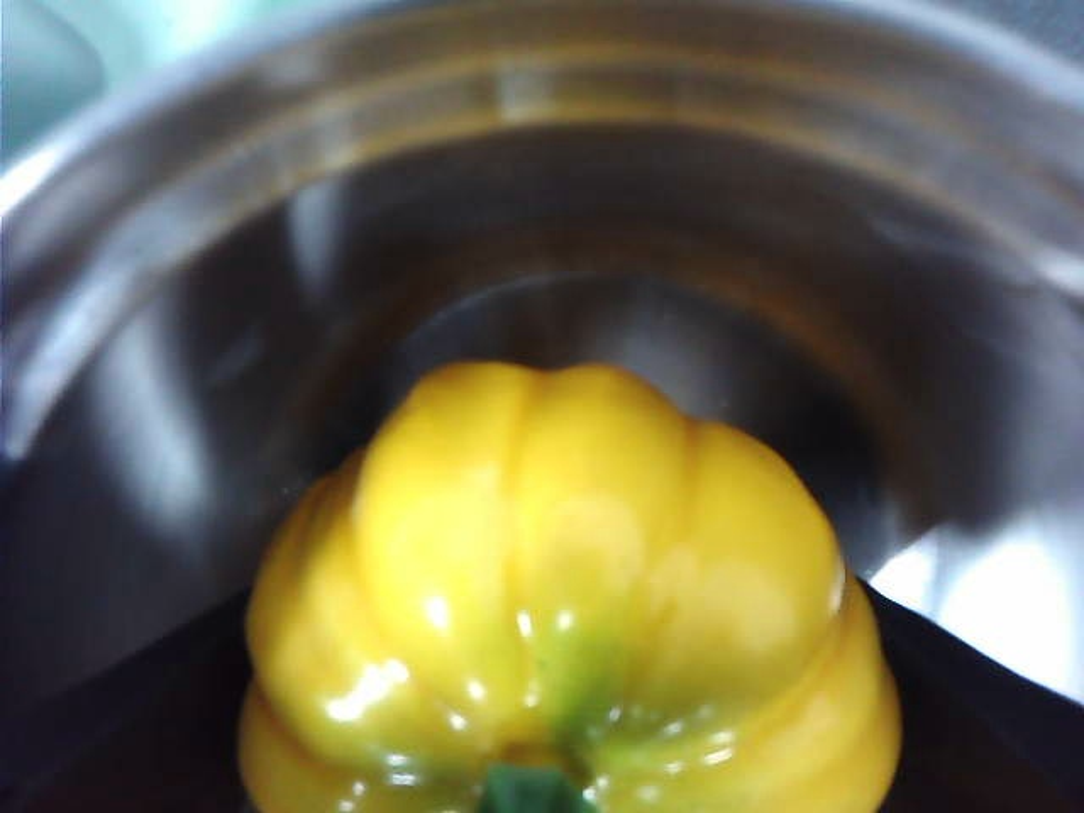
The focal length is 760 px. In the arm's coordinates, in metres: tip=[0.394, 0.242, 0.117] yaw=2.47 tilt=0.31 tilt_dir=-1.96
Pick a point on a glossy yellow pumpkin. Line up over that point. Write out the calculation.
Glossy yellow pumpkin: at (568, 593)
Going straight down, the gripper lands at: (561, 587)
Error right in the picture ~ 0.004 m
Error up in the picture ~ 0.016 m
Picture right, in the arm's axes = (cos(yaw), sin(yaw)) = (cos(2.47), sin(2.47)) = (-0.783, 0.622)
Picture up, in the arm's axes = (-sin(yaw), cos(yaw)) = (-0.622, -0.783)
Move = error right * picture right + error up * picture up = 0.004 * (-0.783, 0.622) + 0.016 * (-0.622, -0.783) = (-0.013, -0.010) m
New position = tip + move = (0.394, 0.242) + (-0.013, -0.010) = (0.381, 0.232) m
Distance to move = sqrt((-0.013)**2 + (-0.010)**2) = 0.016 m
Already lined up (within 0.02 m)? 0.016 < 0.02, so yes
